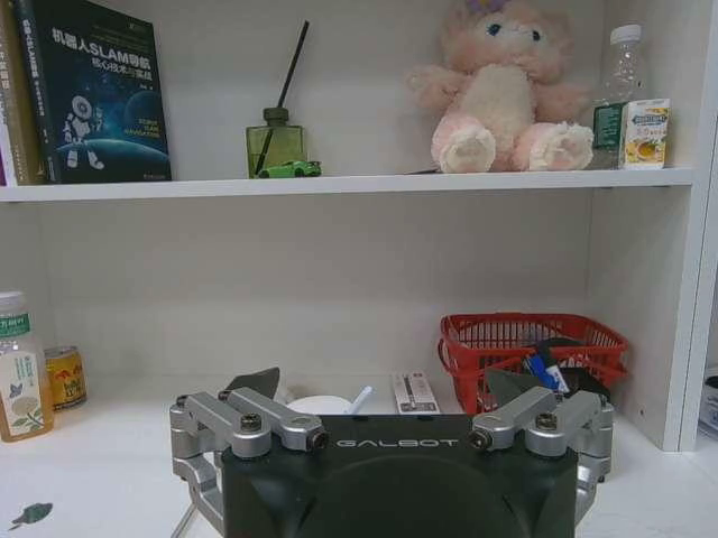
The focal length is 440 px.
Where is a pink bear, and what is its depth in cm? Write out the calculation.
Location: (502, 98)
Edge pixels: (411, 87), (566, 84)
Size in pixels = sqrt((566 - 411)**2 + (87 - 84)**2) = 155 px
Real size ~ 21.8 cm
Depth = focal length * real size / size in pixels = 440 * 21.8 / 155 = 61.9 cm
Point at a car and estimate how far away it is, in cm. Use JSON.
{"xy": [295, 168], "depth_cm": 51.4}
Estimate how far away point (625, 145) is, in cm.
52.2
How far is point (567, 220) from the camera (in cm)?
73.5
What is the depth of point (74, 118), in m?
0.589
